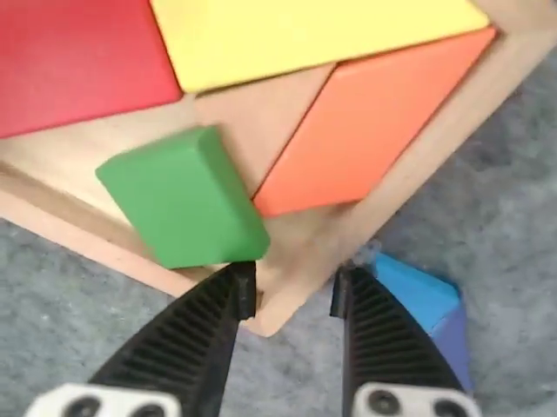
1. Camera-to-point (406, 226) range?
12.0 centimeters.
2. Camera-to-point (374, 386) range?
7.6 centimeters.
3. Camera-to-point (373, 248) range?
12.0 centimeters.
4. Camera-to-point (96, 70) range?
9.3 centimeters.
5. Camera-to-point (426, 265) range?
12.7 centimeters.
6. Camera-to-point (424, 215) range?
11.8 centimeters.
